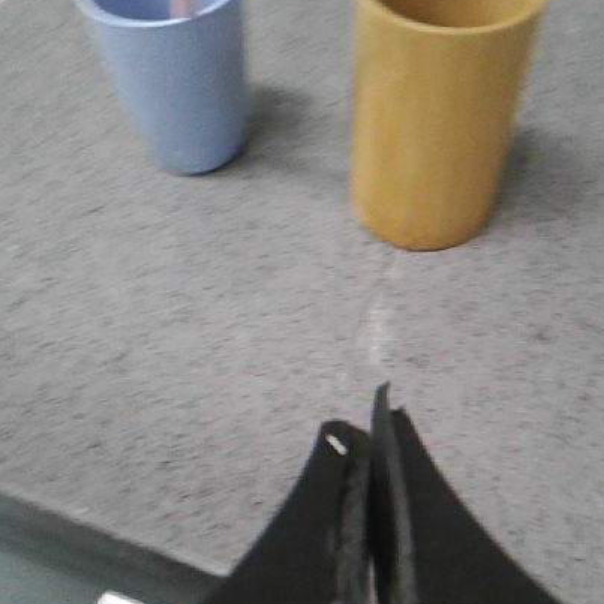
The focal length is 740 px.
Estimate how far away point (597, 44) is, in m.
0.503
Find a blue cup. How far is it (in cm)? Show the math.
Location: (176, 68)
Opposite edges: (101, 55), (243, 55)
Span in pixels = 243 - 101 = 142 px
Actual span ≈ 6.9 cm
Depth = focal length × actual span / span in pixels = 740 × 6.9 / 142 = 36.0 cm
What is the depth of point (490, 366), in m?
0.344
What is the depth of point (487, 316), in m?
0.361
